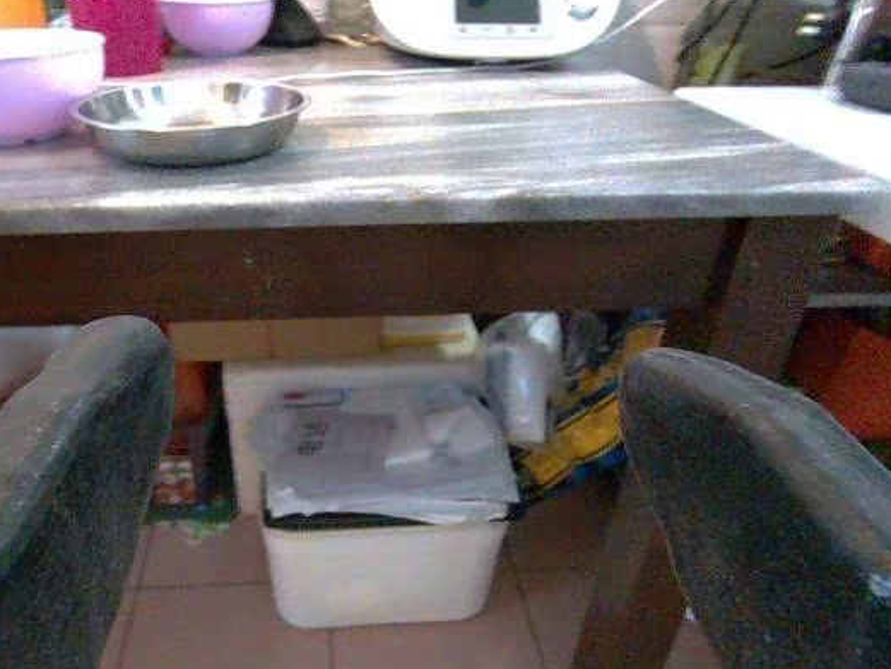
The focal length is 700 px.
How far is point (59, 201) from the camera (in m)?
0.386
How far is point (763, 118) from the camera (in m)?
0.608
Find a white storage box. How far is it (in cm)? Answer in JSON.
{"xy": [361, 575], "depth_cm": 88.8}
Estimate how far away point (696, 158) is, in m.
0.466
